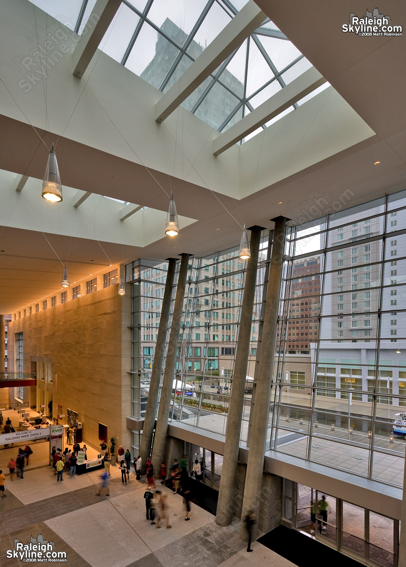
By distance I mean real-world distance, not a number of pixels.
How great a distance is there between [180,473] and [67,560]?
18.7ft

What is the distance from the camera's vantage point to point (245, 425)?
581 inches

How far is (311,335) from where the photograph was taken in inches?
487

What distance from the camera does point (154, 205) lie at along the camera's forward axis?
11.7m

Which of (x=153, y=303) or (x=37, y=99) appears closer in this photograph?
(x=37, y=99)

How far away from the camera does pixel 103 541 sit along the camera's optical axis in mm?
10188

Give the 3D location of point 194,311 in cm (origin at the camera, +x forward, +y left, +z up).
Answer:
(1798, 48, -153)

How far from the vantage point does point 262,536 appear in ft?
34.8

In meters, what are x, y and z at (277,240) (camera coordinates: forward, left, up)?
(12.76, -2.86, 1.66)

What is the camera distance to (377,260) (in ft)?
36.4

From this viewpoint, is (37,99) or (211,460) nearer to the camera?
(37,99)

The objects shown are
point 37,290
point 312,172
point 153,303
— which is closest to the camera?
point 312,172

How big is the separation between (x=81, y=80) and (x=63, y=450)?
62.1ft

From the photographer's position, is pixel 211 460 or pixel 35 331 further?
pixel 35 331

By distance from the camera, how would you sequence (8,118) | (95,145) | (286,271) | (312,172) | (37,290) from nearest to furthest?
(8,118) < (95,145) < (312,172) < (286,271) < (37,290)

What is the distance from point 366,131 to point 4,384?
3503cm

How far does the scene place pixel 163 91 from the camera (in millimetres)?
9383

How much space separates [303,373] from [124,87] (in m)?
10.8

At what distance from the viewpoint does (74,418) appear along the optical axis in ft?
77.8

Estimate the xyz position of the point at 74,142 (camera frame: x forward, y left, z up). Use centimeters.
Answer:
(752, 292, 319)

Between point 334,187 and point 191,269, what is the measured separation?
1013 centimetres

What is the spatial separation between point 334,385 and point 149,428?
10029 millimetres

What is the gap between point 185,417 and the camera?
16.9m
